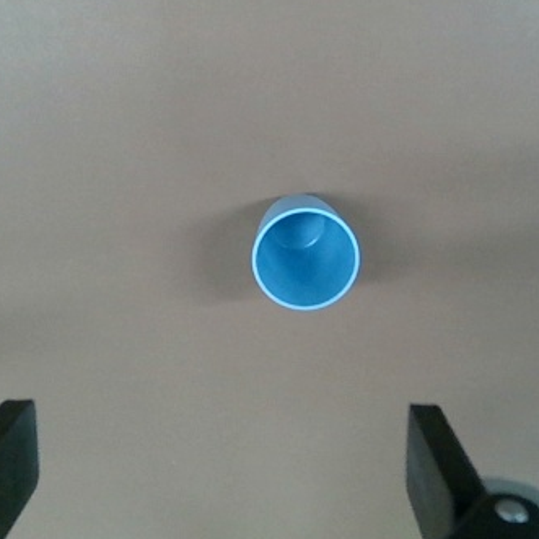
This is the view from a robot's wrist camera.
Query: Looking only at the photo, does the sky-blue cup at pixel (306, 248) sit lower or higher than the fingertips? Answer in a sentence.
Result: The sky-blue cup at pixel (306, 248) is higher in the photo.
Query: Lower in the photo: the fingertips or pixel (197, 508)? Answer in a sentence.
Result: In the photo, pixel (197, 508) appears lower than the fingertips.
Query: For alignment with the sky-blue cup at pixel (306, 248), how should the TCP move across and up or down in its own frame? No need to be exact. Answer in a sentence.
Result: Move 0.05 meters right and 0.04 meters down.
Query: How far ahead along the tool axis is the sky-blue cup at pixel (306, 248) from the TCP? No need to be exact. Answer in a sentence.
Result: I'd say 0.39 meters.
